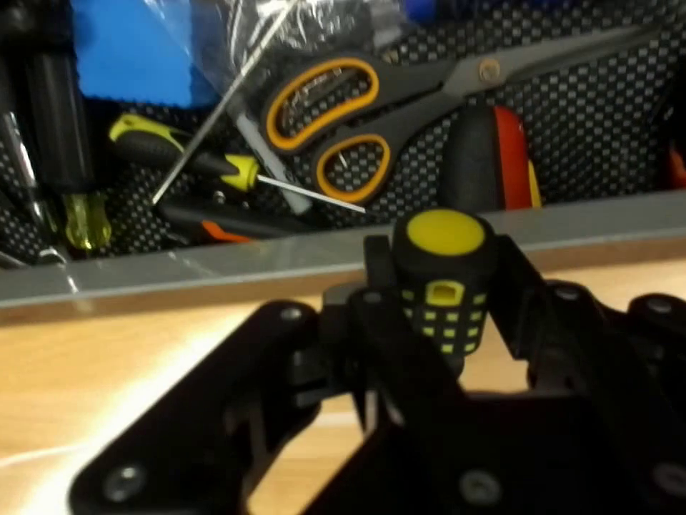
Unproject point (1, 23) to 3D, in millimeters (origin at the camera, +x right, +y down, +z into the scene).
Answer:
(-159, -109, 253)

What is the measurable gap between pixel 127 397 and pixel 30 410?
0.143ft

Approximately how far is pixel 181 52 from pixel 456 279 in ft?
0.669

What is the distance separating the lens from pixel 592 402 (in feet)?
0.272

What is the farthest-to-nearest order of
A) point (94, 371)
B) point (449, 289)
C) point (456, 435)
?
point (94, 371) → point (449, 289) → point (456, 435)

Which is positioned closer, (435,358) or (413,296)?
(435,358)

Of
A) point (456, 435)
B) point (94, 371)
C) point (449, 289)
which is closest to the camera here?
point (456, 435)

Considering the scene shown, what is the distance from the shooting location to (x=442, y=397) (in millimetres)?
84

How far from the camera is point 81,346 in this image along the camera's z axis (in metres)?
0.201

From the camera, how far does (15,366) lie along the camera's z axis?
20.8 centimetres

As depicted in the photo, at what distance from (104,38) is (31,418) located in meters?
0.184

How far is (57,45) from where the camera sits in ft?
0.874

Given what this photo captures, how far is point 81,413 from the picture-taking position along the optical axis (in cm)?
21.2

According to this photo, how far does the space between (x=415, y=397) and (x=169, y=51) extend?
245 mm

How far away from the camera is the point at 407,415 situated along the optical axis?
8.1 cm

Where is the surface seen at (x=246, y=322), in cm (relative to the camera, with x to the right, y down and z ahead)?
(-2.1, 1.4, 11.5)

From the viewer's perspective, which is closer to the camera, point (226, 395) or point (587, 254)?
point (226, 395)

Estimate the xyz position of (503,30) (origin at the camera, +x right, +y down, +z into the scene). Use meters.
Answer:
(0.079, -0.112, 0.256)

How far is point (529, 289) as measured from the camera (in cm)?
12.5

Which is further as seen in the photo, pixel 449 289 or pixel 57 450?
pixel 57 450

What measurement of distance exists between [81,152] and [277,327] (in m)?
0.219

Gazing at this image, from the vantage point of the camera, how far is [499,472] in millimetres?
68

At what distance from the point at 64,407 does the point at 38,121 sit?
0.150m
